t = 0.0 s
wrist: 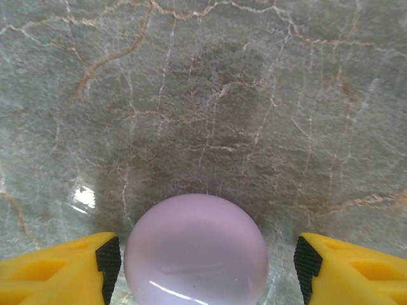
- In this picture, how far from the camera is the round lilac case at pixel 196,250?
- 7.6 cm.
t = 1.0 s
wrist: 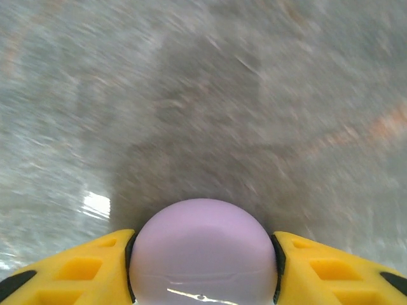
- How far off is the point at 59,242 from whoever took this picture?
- 9.6 cm.
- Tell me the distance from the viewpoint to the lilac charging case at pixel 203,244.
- 7.5 cm.
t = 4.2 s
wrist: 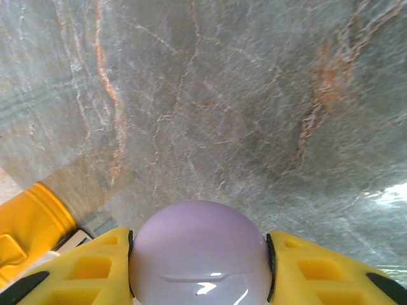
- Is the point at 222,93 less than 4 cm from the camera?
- Nope.
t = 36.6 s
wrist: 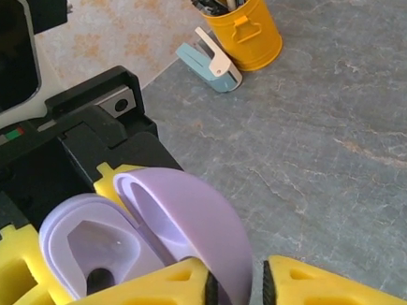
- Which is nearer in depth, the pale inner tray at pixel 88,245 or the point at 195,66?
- The pale inner tray at pixel 88,245.
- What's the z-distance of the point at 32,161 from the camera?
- 11.9 cm.
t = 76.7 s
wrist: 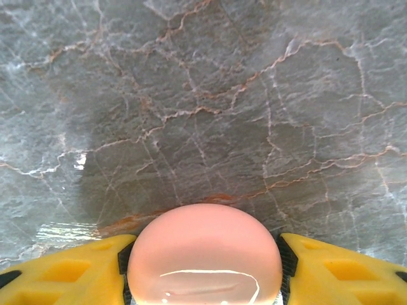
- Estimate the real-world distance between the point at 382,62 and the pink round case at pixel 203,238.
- 6.7 cm.
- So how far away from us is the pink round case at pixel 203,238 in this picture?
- 7.3 cm.
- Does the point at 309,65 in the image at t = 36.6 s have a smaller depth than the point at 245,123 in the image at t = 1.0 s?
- Nope.
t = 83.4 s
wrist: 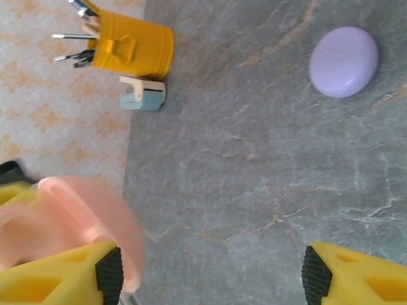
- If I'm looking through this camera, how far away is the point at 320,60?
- 22.1 cm.
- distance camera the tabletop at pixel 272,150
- 28.8 cm.
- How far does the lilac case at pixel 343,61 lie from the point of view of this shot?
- 20.4 cm.
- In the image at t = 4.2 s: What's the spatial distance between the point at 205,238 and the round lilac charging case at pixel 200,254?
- 0.5 cm.
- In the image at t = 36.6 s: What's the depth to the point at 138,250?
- 9.3 cm.
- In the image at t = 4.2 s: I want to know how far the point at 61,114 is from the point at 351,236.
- 20.6 cm.
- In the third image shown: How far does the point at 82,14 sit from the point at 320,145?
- 12.3 cm.
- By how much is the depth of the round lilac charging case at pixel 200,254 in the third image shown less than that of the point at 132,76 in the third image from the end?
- 7.0 cm.
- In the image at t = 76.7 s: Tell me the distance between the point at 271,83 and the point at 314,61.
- 1.2 cm.
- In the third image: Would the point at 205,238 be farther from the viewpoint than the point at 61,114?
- Nope.
